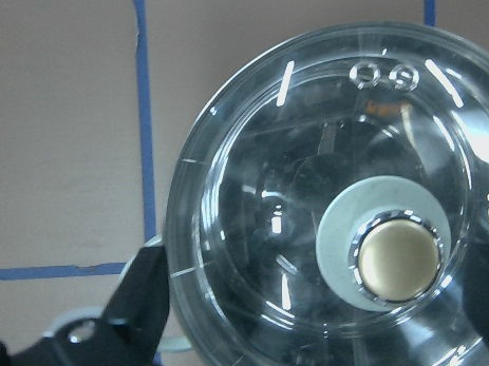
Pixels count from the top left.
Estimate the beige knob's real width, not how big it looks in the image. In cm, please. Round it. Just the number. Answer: 4
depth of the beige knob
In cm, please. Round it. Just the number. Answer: 23
